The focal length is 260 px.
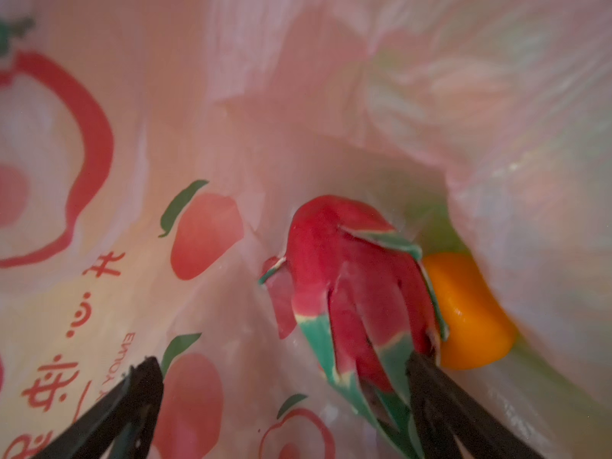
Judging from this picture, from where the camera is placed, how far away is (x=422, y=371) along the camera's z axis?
0.089 meters

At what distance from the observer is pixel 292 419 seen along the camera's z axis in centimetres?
17.2

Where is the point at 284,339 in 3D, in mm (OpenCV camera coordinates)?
(-17, 76, 191)

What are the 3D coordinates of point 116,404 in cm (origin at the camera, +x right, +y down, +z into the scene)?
(-5.2, 4.5, 6.7)

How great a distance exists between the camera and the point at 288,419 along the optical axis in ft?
0.563

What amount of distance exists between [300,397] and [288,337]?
36 mm

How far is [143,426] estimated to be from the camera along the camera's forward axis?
0.080 metres

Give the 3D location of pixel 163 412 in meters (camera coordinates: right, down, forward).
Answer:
(-0.083, 0.099, 0.144)

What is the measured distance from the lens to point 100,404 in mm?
67

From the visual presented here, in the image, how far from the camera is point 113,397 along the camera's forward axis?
0.069 meters

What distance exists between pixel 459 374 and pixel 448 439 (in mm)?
150

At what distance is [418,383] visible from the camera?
9.2cm

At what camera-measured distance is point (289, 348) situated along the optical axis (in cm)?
19.0

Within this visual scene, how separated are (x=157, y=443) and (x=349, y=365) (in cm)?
11.3

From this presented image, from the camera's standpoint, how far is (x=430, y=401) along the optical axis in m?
0.085

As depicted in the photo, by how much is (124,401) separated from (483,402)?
240 mm
